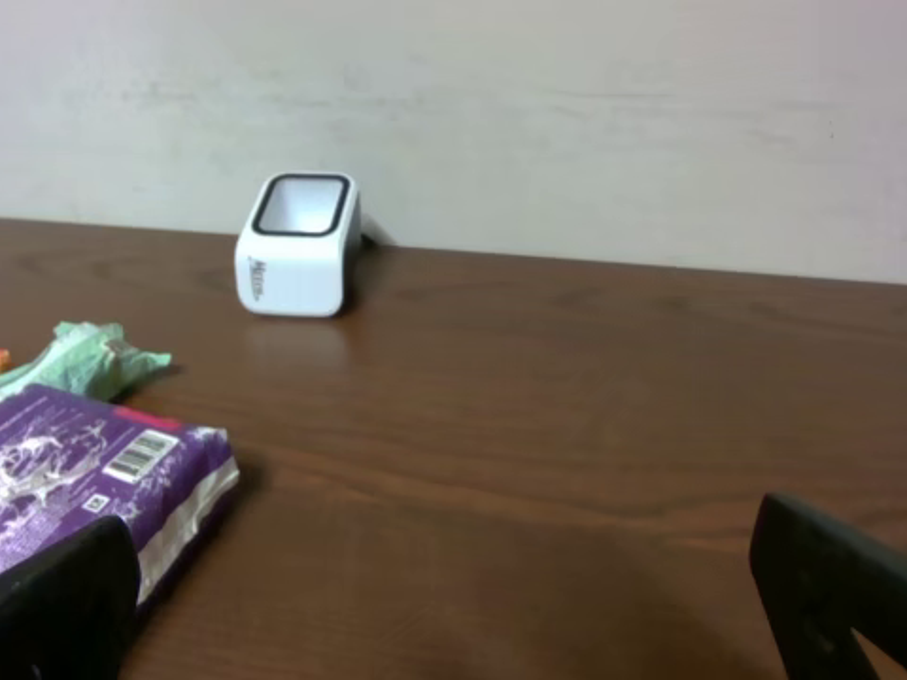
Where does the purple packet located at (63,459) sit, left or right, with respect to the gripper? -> left
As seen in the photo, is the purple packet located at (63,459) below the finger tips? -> no
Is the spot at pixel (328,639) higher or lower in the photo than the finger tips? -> lower
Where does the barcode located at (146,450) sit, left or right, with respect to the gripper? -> left
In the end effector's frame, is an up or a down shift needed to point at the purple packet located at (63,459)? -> down
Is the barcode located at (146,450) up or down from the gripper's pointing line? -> down
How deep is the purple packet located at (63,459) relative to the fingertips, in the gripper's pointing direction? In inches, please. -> ~5.8 inches
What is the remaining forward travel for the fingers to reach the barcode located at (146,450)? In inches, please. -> ~6.2 inches
